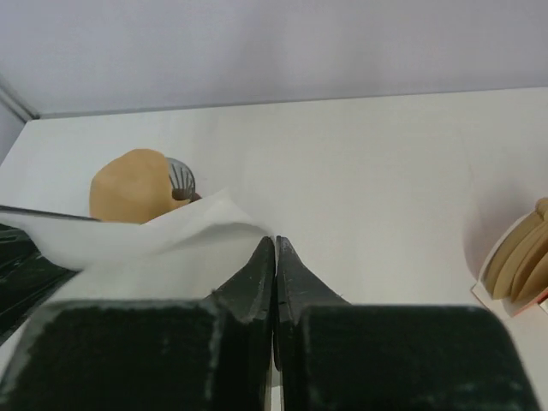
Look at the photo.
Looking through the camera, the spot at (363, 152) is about 560mm away.
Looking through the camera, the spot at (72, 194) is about 602mm away.
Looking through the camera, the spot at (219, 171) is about 582mm away.
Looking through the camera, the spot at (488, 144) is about 534mm away.
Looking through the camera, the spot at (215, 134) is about 630mm away.
